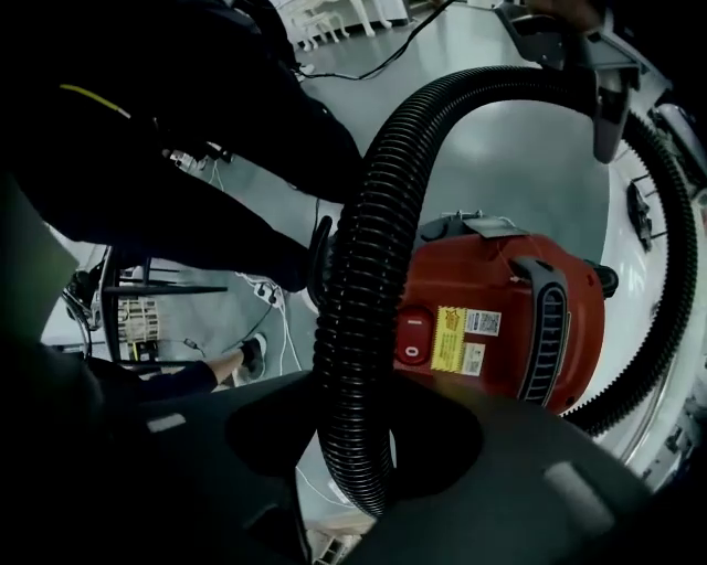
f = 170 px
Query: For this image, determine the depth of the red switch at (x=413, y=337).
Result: 144 mm
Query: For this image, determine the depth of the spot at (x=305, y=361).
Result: 684 mm
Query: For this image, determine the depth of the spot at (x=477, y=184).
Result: 466 mm
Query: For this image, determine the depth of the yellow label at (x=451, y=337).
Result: 132 mm
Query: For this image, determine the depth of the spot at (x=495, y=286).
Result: 118 mm
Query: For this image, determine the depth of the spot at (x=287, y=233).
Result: 757 mm
